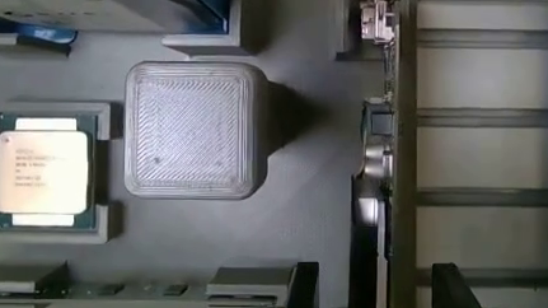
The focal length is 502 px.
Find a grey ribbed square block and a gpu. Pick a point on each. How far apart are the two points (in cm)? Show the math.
Grey ribbed square block: at (194, 130), depth ~ 10.2 cm
Gpu: at (392, 155), depth ~ 16.9 cm
Offset in the image plane ~ 5.0 cm
Depth offset = 16.9 - 10.2 = 6.7 cm
Distance = sqrt(offset in the image plane**2 + depth offset**2) = sqrt(5.0**2 + 6.7**2) = 8.4 cm
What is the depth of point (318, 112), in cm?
24.3
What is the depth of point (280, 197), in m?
0.241
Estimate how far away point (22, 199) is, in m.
0.225
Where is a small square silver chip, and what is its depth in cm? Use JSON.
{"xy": [45, 171], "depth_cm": 22.6}
